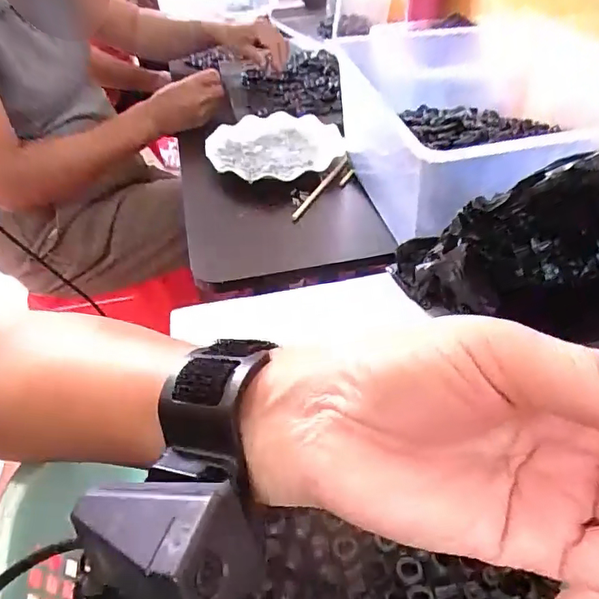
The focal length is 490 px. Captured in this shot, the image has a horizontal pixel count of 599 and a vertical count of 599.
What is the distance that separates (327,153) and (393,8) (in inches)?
23.39

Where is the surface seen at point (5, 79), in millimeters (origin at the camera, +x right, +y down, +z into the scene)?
(-421, -314, 701)

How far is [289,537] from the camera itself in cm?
28.3

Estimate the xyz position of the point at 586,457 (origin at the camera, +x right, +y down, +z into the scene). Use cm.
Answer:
(8.7, 4.8, 14.8)

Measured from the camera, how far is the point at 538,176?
1.299 feet

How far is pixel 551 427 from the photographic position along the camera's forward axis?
155 mm

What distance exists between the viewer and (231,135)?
69.0 centimetres

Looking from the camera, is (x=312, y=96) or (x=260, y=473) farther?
(x=312, y=96)

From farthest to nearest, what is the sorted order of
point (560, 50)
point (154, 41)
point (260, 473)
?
point (154, 41)
point (560, 50)
point (260, 473)

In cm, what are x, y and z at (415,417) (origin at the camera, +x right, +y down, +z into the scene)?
(3.3, 3.4, 14.0)

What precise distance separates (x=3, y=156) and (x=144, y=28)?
0.362 m

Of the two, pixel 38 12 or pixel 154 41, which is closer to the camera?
pixel 38 12

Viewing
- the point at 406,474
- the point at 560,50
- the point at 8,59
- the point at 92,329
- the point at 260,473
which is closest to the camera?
the point at 406,474

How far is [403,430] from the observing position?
0.142 meters

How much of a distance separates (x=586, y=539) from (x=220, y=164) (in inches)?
22.79

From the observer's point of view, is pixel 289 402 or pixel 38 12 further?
pixel 38 12

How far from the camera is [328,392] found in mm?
154

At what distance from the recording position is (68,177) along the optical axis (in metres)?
0.741

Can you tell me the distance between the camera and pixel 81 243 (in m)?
0.785

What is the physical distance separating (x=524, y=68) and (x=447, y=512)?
67.9 cm

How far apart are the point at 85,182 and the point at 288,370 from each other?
27.32 inches

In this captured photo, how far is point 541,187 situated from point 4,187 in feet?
2.334

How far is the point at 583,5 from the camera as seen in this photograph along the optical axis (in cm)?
56.4
